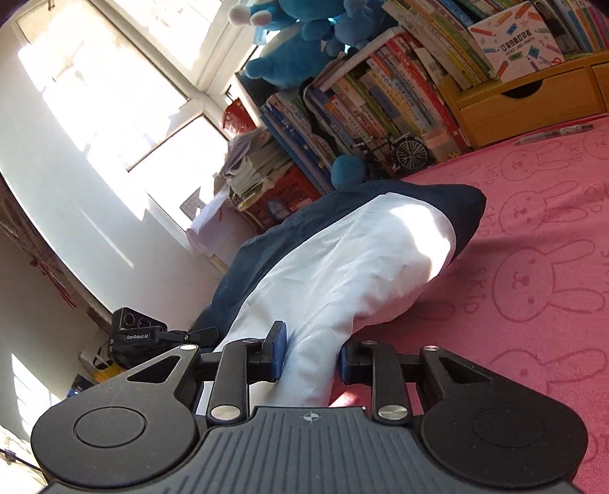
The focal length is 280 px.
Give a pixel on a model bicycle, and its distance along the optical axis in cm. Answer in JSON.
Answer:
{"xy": [400, 151], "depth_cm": 49.3}

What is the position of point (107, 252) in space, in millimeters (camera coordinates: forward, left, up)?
(674, 588, 28)

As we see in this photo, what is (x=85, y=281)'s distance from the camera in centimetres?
62.8

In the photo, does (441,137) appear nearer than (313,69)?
Yes

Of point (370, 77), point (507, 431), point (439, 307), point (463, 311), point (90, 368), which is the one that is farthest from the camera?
point (90, 368)

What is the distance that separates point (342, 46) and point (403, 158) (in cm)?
24.5

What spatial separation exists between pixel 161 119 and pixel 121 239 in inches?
17.90

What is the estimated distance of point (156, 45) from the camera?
74.0 centimetres

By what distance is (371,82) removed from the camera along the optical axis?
0.44m

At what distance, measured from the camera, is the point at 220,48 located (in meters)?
0.66

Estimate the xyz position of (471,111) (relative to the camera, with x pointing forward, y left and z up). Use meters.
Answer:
(0.335, -0.240, 0.227)

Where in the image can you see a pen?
(551, 133)

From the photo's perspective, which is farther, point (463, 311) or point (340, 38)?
point (340, 38)

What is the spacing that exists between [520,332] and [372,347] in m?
0.15

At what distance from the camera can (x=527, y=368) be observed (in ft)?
0.46

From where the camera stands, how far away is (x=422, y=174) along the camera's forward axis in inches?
17.95

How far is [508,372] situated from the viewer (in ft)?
0.49

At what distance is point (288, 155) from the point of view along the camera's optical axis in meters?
0.65

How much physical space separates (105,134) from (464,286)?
104.6 centimetres
